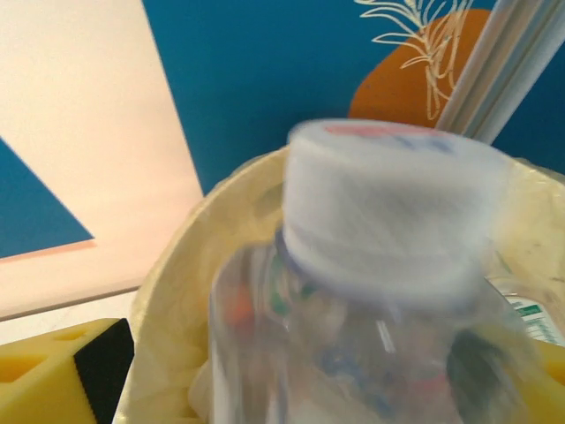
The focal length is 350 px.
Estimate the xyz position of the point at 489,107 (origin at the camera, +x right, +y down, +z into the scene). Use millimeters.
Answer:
(190, -95, 312)

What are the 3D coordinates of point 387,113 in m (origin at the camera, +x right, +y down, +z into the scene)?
(0.100, -0.093, 0.326)

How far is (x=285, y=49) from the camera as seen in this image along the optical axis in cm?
24.5

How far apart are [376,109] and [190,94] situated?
167mm

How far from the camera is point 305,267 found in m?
0.229

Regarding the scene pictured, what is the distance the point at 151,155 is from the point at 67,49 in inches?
3.99

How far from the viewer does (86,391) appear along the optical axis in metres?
0.075

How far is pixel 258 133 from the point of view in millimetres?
304

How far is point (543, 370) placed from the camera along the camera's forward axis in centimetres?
6.8

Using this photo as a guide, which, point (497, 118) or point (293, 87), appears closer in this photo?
point (293, 87)

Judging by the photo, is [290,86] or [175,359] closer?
[175,359]

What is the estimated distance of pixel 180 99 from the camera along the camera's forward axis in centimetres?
25.6

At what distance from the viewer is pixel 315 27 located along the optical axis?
0.237 meters

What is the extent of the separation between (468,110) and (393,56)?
4.25 inches

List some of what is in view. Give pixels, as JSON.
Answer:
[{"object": "clear bottle", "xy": [371, 291]}]

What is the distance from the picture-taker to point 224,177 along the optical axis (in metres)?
0.339

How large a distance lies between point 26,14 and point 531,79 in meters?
0.354
